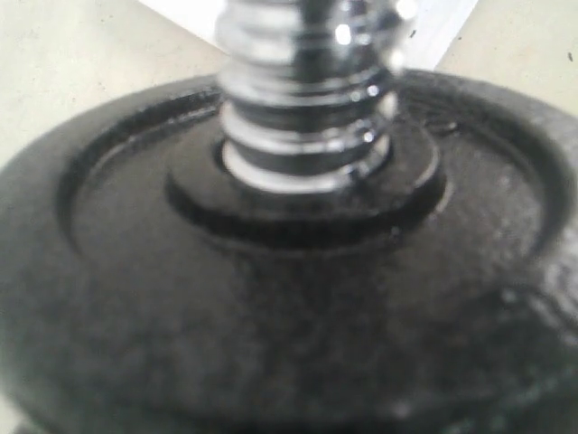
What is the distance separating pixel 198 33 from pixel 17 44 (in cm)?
12.5

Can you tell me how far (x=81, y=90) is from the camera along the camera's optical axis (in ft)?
0.92

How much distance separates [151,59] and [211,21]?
44mm

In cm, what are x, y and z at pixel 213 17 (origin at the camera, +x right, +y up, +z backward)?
(-4.3, 10.5, -26.2)

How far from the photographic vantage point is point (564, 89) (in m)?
0.23

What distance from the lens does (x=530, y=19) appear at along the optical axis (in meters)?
0.23

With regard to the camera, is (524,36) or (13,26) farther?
(13,26)

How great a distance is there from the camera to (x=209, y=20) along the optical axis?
26.2cm

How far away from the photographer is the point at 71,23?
0.933 ft

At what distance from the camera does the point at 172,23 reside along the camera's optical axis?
272mm

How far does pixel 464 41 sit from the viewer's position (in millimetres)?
240

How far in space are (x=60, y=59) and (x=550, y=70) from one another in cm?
28.5

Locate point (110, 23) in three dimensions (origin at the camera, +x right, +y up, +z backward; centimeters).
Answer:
(-11.0, 10.8, -27.9)

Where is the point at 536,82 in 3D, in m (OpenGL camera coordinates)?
(0.129, 0.059, -0.233)

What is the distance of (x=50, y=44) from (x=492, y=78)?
266 millimetres

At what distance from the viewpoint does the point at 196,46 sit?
26.8 cm

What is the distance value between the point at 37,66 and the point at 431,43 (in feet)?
0.79

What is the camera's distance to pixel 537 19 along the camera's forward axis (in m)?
0.23
